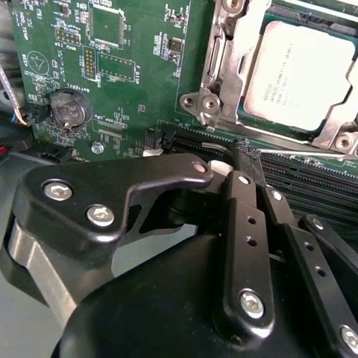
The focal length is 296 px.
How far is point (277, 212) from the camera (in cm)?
11.2
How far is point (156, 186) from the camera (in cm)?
9.3
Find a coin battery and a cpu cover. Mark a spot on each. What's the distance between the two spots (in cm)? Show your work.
Coin battery: at (68, 109), depth ~ 16.6 cm
Cpu cover: at (341, 132), depth ~ 14.7 cm
Gap in the image plane ~ 14.8 cm
Depth gap = 16.6 - 14.7 = 1.9 cm
Total distance = sqrt(gap in the image plane**2 + depth gap**2) = sqrt(14.8**2 + 1.9**2) = 14.9 cm
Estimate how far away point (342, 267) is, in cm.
10.2
